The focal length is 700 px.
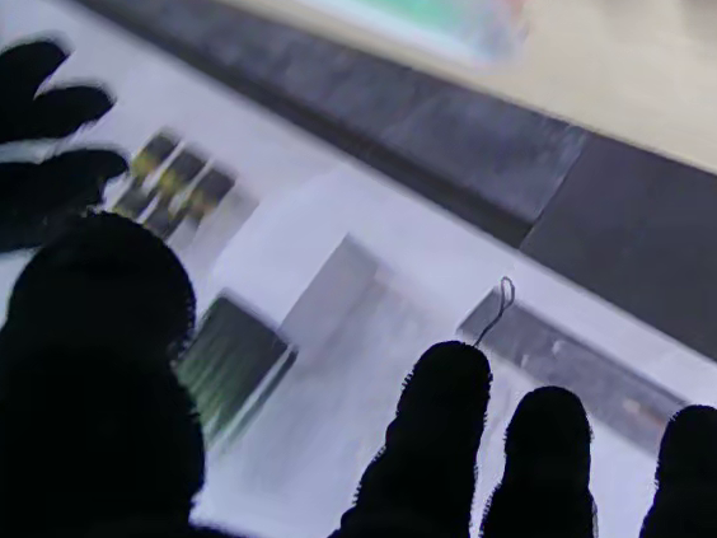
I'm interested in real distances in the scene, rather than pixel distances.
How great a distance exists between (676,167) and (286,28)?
0.348 meters

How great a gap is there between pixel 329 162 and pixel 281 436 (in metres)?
0.195

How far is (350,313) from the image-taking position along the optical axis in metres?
0.466

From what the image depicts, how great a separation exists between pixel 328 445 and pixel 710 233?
264 mm

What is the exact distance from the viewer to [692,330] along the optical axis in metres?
0.370

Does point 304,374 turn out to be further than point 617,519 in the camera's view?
Yes

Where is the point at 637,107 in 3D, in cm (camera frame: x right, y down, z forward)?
(13.2, -7.6, 30.9)

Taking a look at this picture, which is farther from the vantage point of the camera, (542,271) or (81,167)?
(542,271)

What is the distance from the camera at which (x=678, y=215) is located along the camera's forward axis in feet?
1.281

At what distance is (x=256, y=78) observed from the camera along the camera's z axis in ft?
1.911

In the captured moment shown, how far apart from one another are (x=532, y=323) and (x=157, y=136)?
1.181 feet

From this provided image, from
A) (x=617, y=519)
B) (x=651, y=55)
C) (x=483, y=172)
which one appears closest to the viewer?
(x=651, y=55)

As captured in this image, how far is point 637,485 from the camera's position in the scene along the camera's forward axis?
0.361m

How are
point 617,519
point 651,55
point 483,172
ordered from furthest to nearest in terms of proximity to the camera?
1. point 483,172
2. point 617,519
3. point 651,55

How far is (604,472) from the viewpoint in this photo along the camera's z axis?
0.371 meters

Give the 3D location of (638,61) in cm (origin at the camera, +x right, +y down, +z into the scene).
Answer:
(11.4, -8.4, 26.5)

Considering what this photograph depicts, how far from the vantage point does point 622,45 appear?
0.854 feet

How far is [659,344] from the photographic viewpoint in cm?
37.3

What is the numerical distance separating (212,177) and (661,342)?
356 mm

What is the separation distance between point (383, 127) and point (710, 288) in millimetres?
254

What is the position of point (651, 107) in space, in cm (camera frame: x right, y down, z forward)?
(13.5, -7.4, 30.0)

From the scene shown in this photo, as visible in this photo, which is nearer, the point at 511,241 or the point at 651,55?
the point at 651,55

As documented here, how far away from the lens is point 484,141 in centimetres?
46.8
